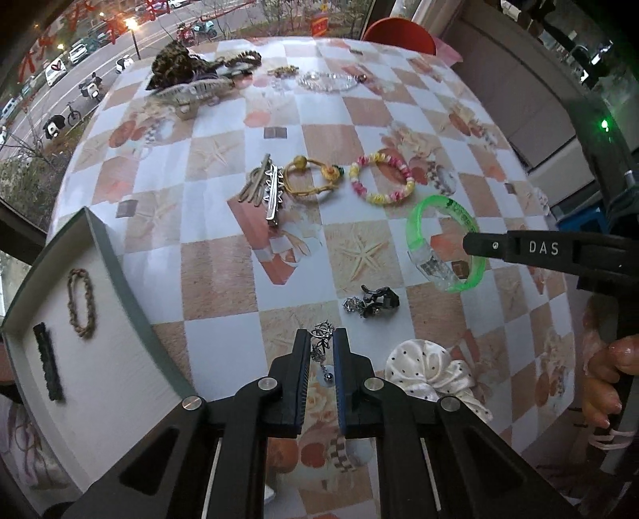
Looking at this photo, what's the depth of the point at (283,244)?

About 0.206 meters.

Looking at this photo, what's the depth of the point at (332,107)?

About 0.264 meters.

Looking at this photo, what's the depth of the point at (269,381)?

About 0.073 meters.

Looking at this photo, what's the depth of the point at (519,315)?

About 0.233 meters.

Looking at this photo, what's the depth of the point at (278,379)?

About 0.077 meters.

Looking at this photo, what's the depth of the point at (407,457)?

About 0.043 meters.

